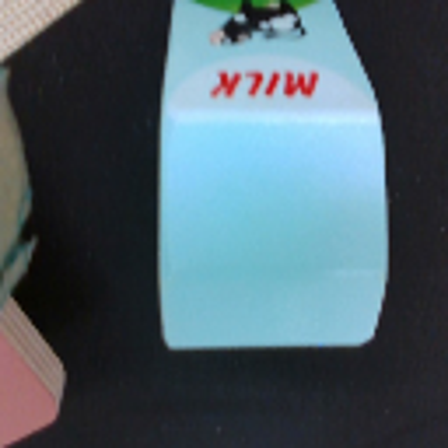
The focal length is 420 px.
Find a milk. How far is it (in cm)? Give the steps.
Position in the image: (271, 194)
Endpoints: (159, 175), (383, 175)
Size in the image = 383 - 159 = 224 px
Real size ~ 4.4 cm
Depth = focal length * real size / size in the image = 420 * 4.4 / 224 = 8.3 cm
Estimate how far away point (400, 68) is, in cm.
14.4
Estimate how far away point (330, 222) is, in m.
0.09
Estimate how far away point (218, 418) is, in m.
0.22
